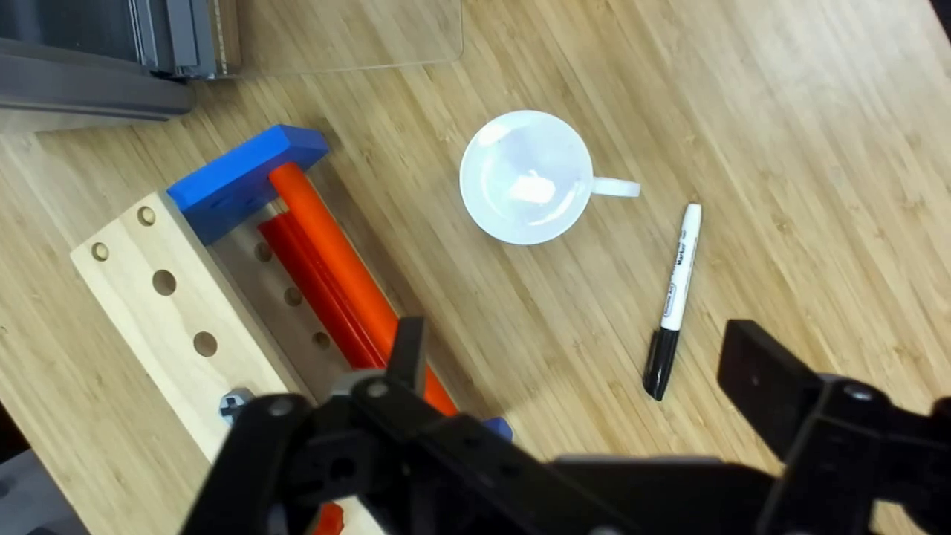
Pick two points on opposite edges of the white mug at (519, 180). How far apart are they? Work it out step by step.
True span ≈ 7.2 cm
Edge pixels: (466, 208), (585, 146)
Apparent span = √((585 - 466)² + (208 - 146)²) = 134 px
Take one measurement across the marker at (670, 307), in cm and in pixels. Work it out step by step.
True span ≈ 13.8 cm
Edge pixels: (652, 397), (693, 203)
Apparent span = √((693 - 652)² + (397 - 203)²) = 198 px
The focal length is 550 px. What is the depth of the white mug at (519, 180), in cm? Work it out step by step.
Depth = focal length × true span / apparent span = 550 × 7.2 / 134 = 29.6 cm
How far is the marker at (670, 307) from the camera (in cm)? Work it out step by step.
Depth = focal length × true span / apparent span = 550 × 13.8 / 198 = 38.3 cm
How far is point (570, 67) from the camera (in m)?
0.36
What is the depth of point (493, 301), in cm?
39.7
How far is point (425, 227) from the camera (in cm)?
39.4
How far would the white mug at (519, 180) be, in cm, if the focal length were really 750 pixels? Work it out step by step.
Depth = focal length × true span / apparent span = 750 × 7.2 / 134 = 40.3 cm
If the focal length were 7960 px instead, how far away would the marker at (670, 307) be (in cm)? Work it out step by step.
Depth = focal length × true span / apparent span = 7960 × 13.8 / 198 = 554.8 cm
